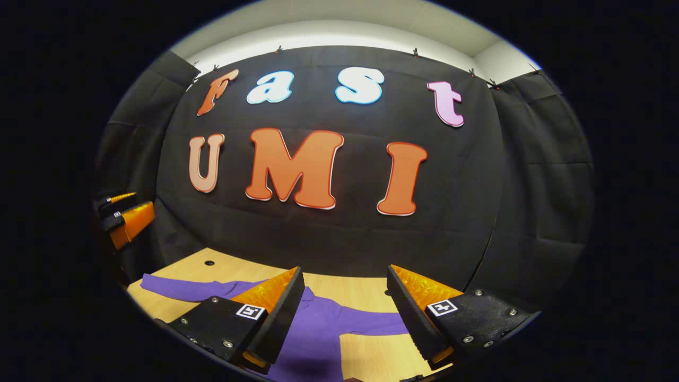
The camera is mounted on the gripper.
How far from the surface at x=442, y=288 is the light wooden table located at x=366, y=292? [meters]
0.635
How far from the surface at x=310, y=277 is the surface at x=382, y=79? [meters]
1.002
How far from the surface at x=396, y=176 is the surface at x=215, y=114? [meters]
0.867
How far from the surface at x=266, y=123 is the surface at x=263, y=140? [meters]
0.080
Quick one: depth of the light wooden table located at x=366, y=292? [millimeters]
591
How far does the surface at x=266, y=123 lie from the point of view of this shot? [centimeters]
54.6
